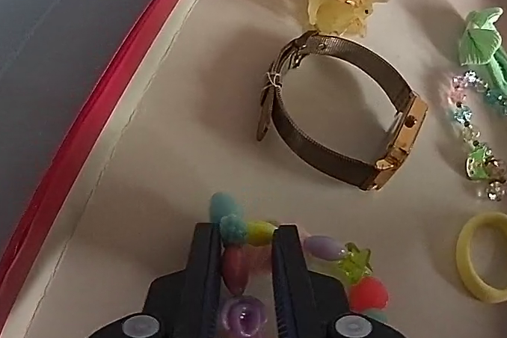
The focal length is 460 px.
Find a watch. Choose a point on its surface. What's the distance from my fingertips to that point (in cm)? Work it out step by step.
Where the fingertips would meet: at (243, 241), depth ≈ 13.1 cm
Watch: at (354, 171), depth ≈ 14.8 cm
Ahead = object depth - fingertip depth = 14.8 - 13.1 = 1.7 cm
Right of the fingertips ≈ 3.7 cm
Down from the fingertips ≈ -1.8 cm
Total distance = √(ahead² + right² + down²) = √(1.7² + 3.7² + (-1.8)²) = 4.5 cm
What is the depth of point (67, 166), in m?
0.107
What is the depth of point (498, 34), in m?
0.225
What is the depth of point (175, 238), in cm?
12.8
